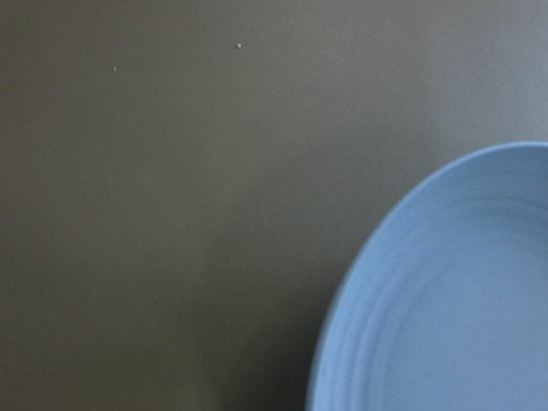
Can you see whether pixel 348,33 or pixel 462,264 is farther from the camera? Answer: pixel 348,33
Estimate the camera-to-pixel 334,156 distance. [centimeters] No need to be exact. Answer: 24
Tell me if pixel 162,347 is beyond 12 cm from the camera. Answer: yes
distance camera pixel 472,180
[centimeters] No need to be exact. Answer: 20
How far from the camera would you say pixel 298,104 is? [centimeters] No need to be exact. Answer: 24
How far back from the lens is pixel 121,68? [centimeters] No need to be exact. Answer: 22
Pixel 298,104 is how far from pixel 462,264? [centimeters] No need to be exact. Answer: 12
